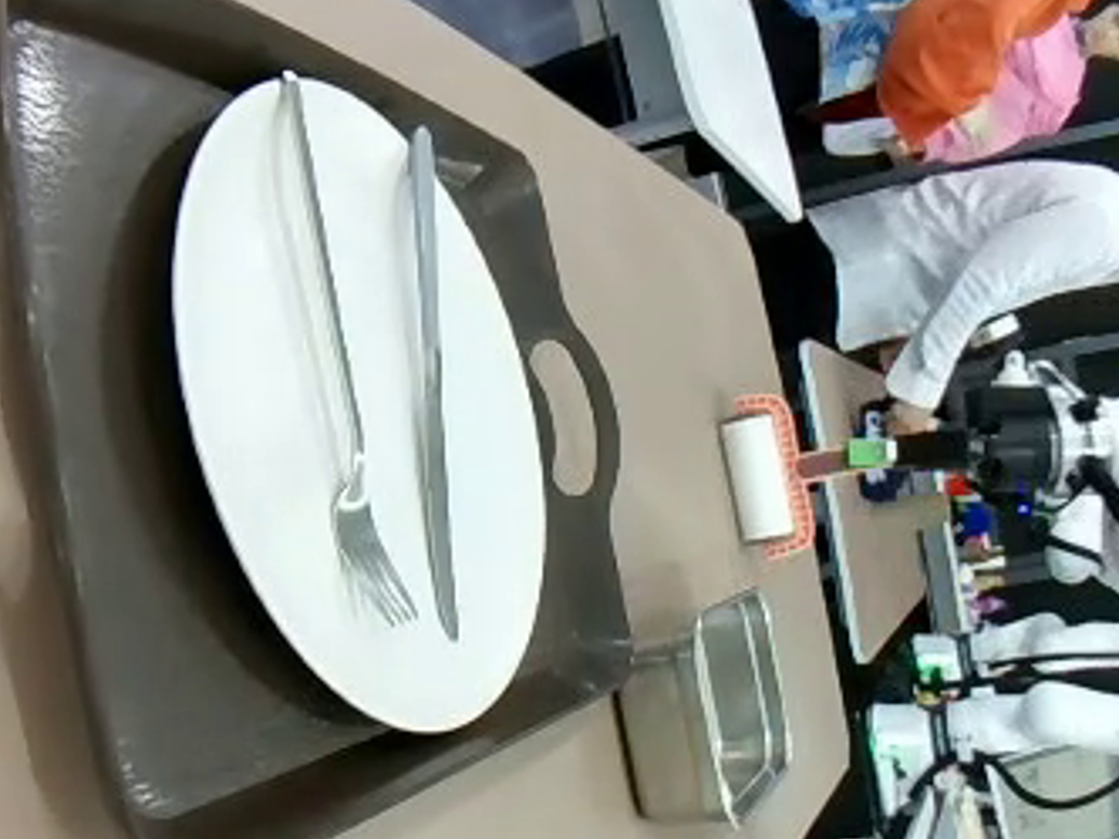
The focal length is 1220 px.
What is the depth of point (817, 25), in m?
2.137
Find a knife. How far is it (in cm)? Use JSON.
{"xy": [419, 146], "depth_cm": 50.9}
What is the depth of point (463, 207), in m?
0.596
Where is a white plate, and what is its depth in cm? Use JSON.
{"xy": [261, 382], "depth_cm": 40.0}
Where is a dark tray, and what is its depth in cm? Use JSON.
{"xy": [237, 766], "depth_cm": 37.6}
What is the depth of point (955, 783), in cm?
251.7
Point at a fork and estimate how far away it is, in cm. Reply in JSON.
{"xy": [365, 557], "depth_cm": 44.7}
